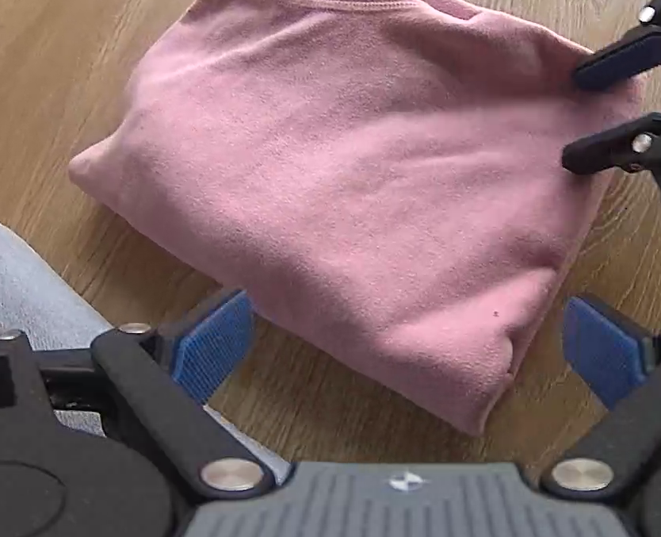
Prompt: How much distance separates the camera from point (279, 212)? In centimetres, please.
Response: 25.5 centimetres.

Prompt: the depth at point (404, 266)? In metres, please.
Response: 0.241 metres.

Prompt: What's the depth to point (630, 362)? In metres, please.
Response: 0.097 metres.

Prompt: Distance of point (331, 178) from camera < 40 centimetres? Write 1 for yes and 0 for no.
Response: 1

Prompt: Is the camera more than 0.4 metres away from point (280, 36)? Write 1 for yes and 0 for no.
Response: 0

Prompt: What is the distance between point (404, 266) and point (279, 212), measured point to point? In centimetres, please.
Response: 5.9 centimetres.

